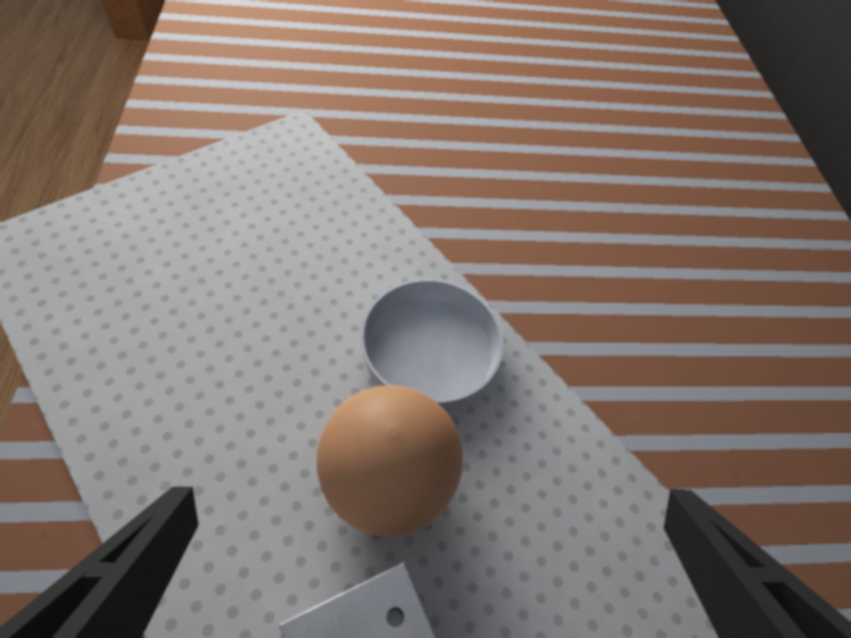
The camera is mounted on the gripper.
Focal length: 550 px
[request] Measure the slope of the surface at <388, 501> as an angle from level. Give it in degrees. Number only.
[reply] 50
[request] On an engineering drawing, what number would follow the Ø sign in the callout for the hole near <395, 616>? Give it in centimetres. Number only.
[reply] 0.7
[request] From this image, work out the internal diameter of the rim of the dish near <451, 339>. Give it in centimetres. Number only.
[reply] 7.3
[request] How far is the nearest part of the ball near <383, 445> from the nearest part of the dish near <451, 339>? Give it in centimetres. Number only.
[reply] 0.8
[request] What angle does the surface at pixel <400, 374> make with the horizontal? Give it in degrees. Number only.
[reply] 0
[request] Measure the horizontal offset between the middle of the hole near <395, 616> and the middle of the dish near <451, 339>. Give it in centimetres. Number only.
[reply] 13.6
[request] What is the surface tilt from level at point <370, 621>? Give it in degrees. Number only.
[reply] 0
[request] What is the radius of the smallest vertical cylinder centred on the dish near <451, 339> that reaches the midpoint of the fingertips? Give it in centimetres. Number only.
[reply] 12.1
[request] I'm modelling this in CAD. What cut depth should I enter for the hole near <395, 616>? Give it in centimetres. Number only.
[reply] 1.1
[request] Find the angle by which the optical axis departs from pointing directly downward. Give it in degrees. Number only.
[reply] 33
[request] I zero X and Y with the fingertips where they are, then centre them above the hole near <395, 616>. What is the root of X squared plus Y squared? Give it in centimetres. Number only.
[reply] 1.5
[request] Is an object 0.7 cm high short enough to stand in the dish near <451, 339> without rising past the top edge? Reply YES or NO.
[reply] YES
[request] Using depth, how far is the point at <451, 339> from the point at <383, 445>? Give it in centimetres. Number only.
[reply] 11.2
